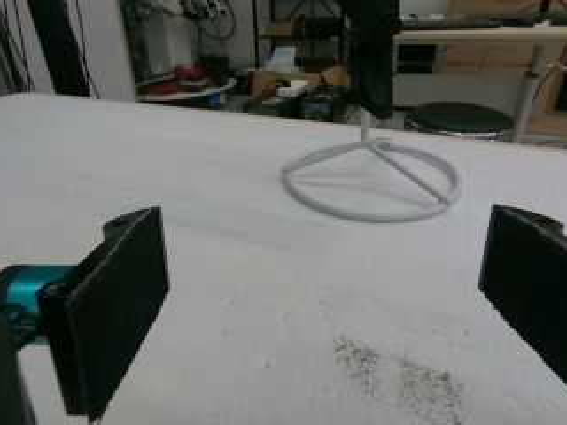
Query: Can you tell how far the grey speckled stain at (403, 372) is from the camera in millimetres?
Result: 153 mm.
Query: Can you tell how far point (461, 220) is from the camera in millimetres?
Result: 251 mm.
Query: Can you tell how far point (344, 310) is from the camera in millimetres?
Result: 184 mm.
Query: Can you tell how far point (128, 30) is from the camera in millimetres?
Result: 2895 mm.
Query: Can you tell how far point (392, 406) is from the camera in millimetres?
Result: 141 mm.
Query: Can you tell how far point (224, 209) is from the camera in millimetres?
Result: 270 mm.
